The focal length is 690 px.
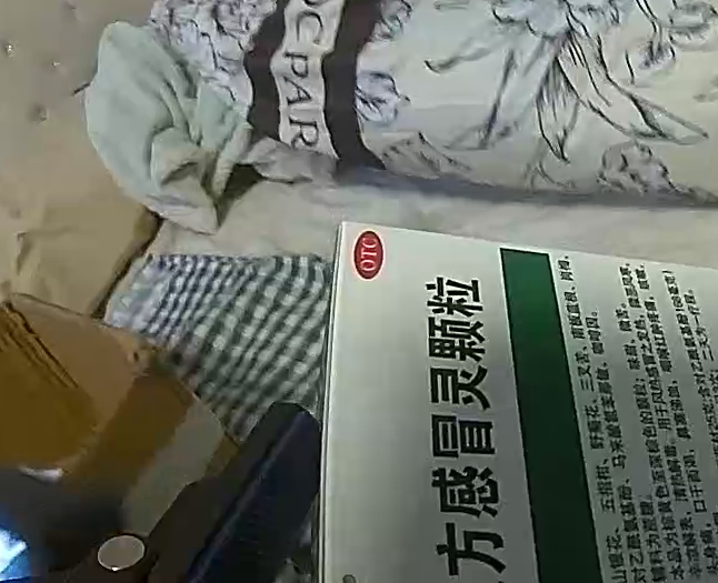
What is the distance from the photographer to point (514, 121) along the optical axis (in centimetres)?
45.4

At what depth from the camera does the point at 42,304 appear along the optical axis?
0.425 metres

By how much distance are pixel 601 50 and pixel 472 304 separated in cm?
36.9

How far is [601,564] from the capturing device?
3.53 inches

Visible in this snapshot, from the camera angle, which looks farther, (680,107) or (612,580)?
(680,107)

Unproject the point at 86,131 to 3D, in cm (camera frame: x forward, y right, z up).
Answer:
(79.1, -34.9, 18.3)

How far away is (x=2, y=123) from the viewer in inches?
50.12

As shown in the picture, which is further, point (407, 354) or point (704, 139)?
point (704, 139)

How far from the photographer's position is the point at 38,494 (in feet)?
0.579

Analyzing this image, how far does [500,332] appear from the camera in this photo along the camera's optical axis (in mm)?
115

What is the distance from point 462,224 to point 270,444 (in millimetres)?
491

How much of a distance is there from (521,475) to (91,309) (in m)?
0.676

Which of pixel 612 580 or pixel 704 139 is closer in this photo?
pixel 612 580

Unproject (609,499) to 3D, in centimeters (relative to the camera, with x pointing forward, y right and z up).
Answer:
(9.6, 3.6, -3.2)

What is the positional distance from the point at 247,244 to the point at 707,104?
0.474 metres

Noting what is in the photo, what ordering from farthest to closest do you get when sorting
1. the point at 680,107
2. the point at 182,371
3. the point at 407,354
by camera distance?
1. the point at 182,371
2. the point at 680,107
3. the point at 407,354

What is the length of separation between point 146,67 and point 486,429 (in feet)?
2.534

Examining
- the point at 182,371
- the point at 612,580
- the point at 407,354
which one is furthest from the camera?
the point at 182,371

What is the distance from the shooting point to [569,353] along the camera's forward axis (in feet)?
0.370

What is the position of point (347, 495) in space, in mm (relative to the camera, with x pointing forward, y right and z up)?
(96, -3, -29)

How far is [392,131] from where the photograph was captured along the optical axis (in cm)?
51.8

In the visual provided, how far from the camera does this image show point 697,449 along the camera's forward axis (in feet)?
0.331

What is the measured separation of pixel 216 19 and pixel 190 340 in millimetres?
308
